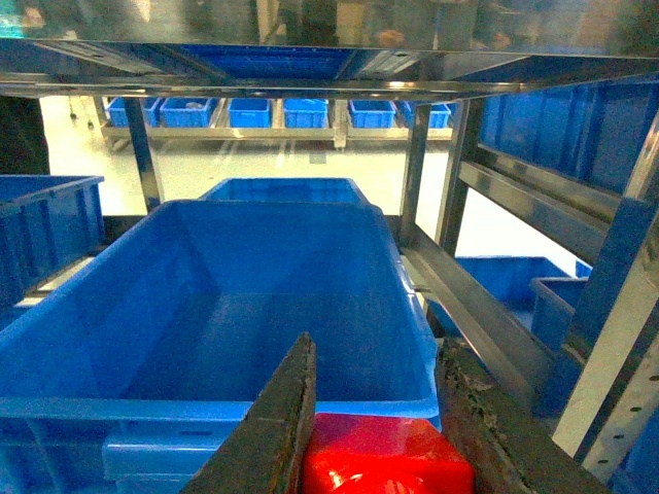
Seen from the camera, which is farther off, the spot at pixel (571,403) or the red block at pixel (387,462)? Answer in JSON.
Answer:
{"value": "spot at pixel (571,403)"}
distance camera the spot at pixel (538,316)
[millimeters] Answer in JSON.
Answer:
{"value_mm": 827}
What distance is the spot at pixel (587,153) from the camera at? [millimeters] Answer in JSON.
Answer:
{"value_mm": 626}
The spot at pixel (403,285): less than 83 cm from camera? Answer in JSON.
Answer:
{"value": true}
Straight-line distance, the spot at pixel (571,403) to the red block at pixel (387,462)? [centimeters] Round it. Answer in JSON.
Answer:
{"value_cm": 41}
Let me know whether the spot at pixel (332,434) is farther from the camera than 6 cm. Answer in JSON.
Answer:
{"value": true}
